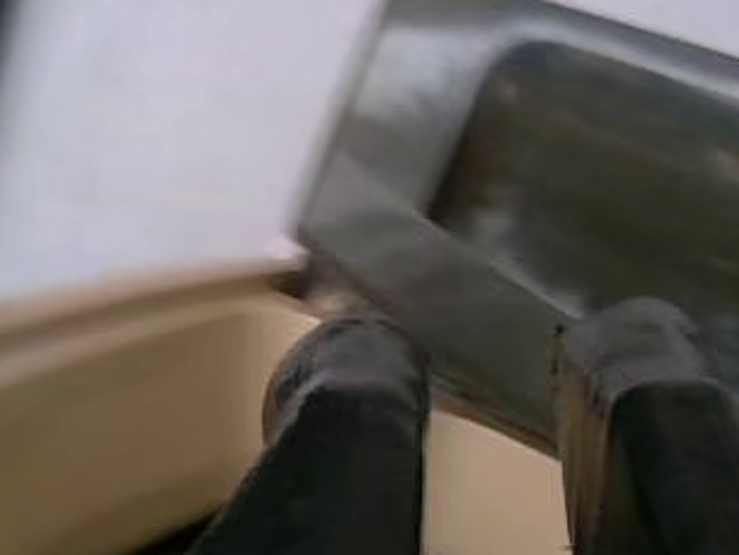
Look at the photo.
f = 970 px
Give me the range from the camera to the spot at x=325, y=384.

3.1 in.

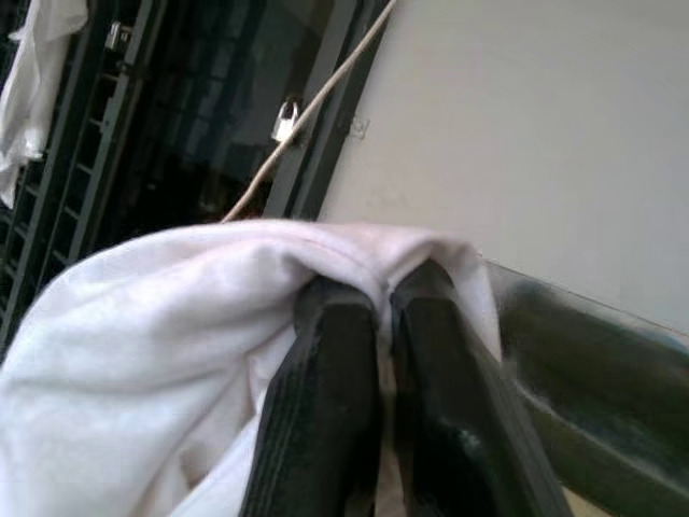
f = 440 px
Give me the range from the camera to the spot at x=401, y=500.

2.9 in.

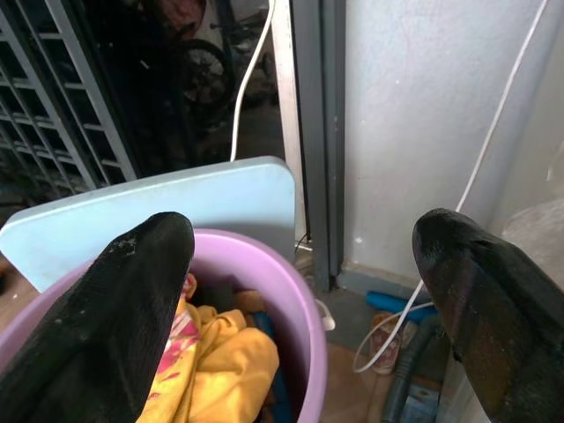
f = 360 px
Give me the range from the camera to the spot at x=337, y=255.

38.7 in.

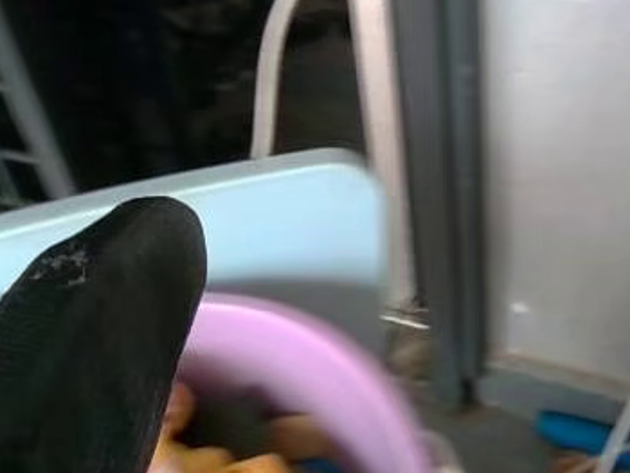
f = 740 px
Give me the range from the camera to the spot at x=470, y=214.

33.9 in.

